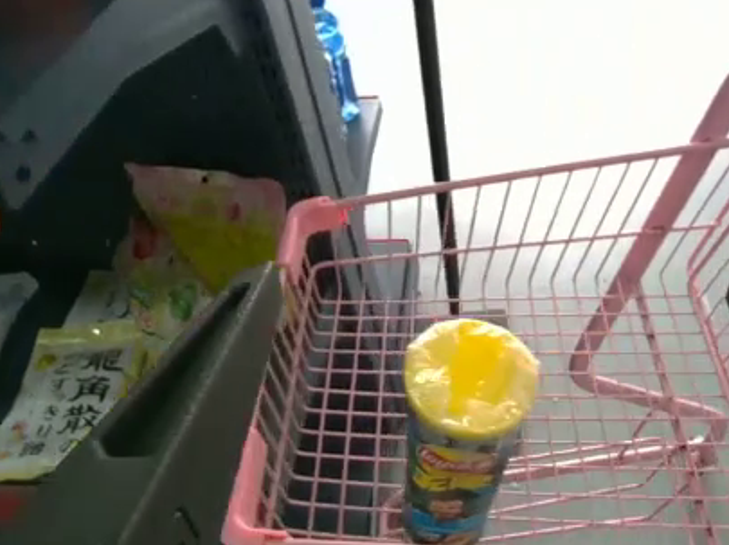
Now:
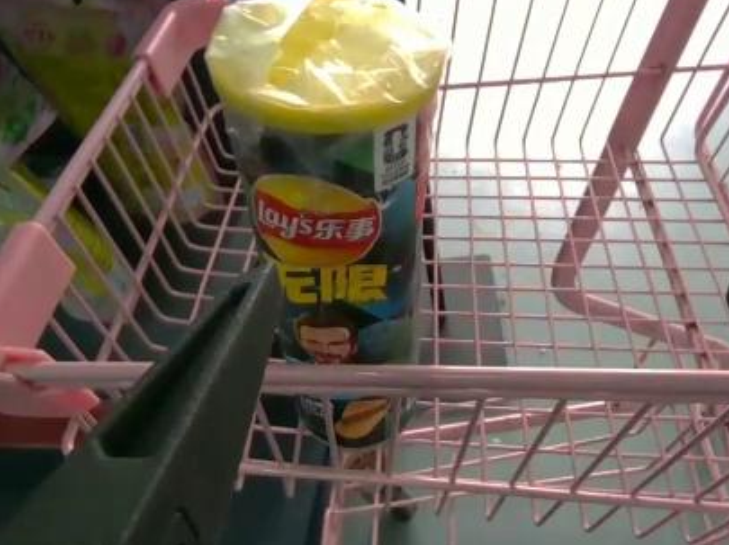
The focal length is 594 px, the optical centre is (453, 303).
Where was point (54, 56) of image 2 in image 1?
[181, 216]
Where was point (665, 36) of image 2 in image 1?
[664, 208]
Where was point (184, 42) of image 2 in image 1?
[302, 234]
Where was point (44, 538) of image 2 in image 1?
on the gripper
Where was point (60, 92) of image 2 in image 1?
[182, 241]
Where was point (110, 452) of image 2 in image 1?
on the gripper
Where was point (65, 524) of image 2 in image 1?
on the gripper
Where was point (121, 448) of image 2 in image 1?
on the gripper
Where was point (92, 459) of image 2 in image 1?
on the gripper
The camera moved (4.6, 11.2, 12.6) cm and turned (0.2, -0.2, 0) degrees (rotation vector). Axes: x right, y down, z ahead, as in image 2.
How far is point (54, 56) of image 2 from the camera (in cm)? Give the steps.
In image 1: (181, 216)
Lens distortion: small
Corrected for the turn = (181, 216) rotated by (-0.2, 0.2, 0) degrees = (184, 218)
Shift in y = 218 − 56 = 162 px
Pixels from centre = 218 − 303 = -85 px
Depth = (focal length × move down − pixels from centre × move ahead) / shift = (594 × 11.2 − (-85) × 12.6) / 162 = (6652.8 − (-1071)) / 162 = 7723.8 / 162 = 47.7 cm
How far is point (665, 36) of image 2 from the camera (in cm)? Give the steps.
In image 1: (664, 208)
Lens distortion: small
Corrected for the turn = (664, 208) rotated by (-0.2, 0.2, 0) degrees = (666, 210)
Shift in y = 210 − 36 = 174 px
Pixels from centre = 210 − 303 = -93 px
Depth = (focal length × move down − pixels from centre × move ahead) / shift = (594 × 11.2 − (-93) × 12.6) / 174 = (6652.8 − (-1171.8)) / 174 = 7824.6 / 174 = 45.0 cm
